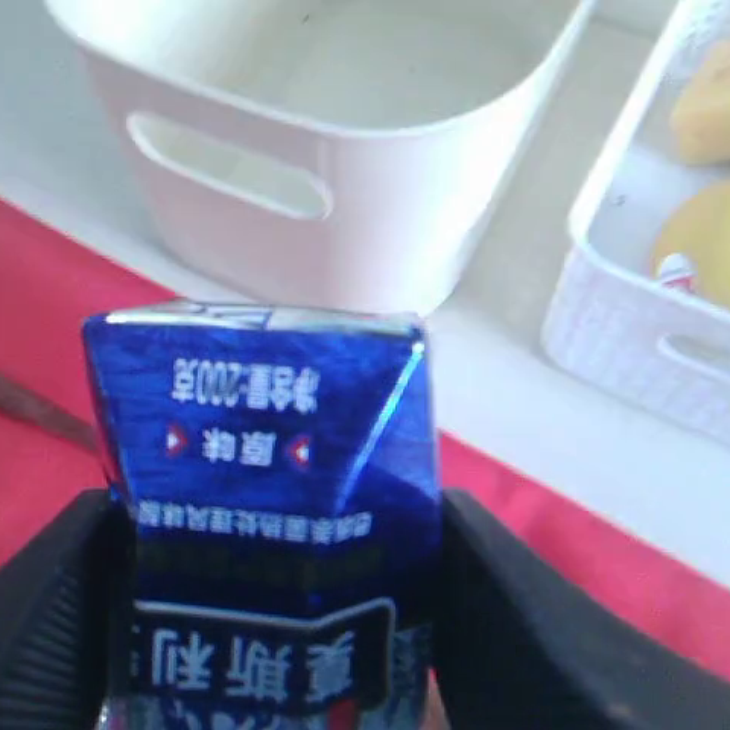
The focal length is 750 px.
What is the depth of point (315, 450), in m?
0.09
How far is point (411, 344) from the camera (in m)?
0.09
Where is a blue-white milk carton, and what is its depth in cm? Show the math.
Location: (265, 504)
Edge pixels: (130, 516), (441, 516)
Size in pixels = 441 - 130 = 311 px
Real size ~ 4.1 cm
Depth = focal length * real size / size in pixels = 750 * 4.1 / 311 = 9.9 cm
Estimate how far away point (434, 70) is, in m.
0.41
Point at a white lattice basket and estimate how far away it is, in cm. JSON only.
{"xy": [653, 288], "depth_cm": 24.2}
